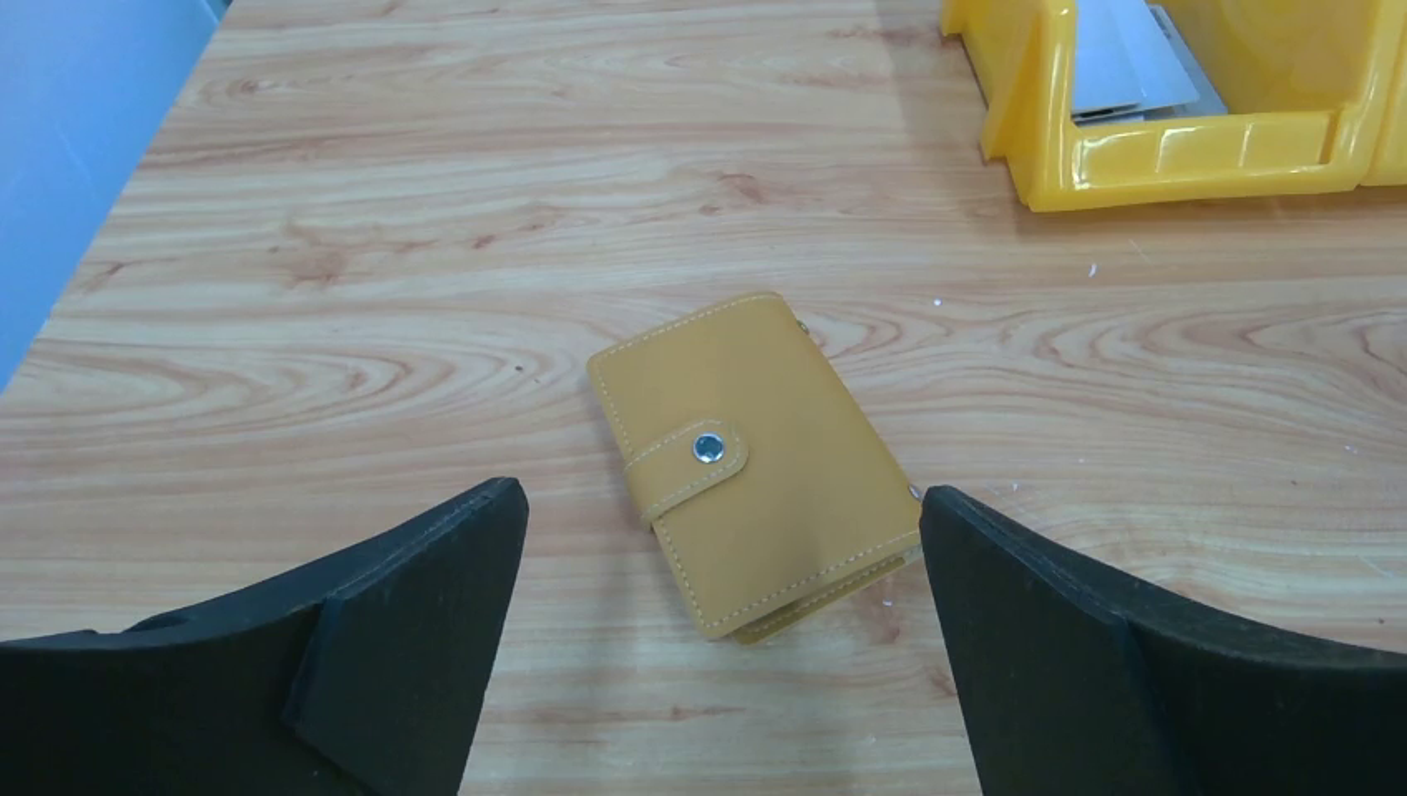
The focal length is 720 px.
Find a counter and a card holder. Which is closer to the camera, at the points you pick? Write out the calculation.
Counter: at (332, 249), depth ≈ 30.2 cm
Card holder: at (755, 465), depth ≈ 21.9 cm
Compare the depths: 21.9 < 30.2
Closer to the camera: card holder
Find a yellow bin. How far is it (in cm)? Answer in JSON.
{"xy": [1162, 158], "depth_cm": 25.7}
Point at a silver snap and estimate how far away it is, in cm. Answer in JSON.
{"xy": [710, 445], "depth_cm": 21.9}
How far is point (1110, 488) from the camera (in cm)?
23.1
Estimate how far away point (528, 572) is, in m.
0.23
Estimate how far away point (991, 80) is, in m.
0.32
